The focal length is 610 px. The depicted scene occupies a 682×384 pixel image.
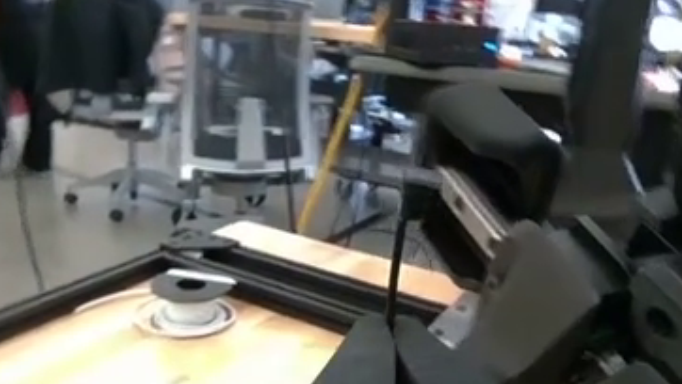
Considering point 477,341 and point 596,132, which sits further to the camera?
point 596,132

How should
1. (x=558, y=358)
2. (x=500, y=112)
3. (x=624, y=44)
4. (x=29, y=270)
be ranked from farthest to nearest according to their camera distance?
(x=29, y=270) → (x=624, y=44) → (x=500, y=112) → (x=558, y=358)

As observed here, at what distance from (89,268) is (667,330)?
8.242ft

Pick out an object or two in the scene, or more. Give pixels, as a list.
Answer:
- ziptie (392, 275)

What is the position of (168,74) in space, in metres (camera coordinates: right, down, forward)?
(-0.779, -0.527, 2.808)

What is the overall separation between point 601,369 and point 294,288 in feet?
1.39

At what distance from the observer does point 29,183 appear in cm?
338.9

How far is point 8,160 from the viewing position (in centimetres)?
357.6

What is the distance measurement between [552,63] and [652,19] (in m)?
0.38

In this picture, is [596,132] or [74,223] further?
[74,223]

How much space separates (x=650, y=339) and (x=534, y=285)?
2.7 centimetres

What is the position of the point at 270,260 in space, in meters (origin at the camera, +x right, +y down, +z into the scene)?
(-0.070, 0.069, 0.603)

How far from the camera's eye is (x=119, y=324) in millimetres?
500

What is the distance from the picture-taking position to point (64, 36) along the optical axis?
274.4cm

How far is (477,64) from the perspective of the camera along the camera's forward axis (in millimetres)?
762

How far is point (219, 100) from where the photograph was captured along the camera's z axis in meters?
2.28

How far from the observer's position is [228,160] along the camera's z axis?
90.08 inches

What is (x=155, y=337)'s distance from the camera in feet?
1.59
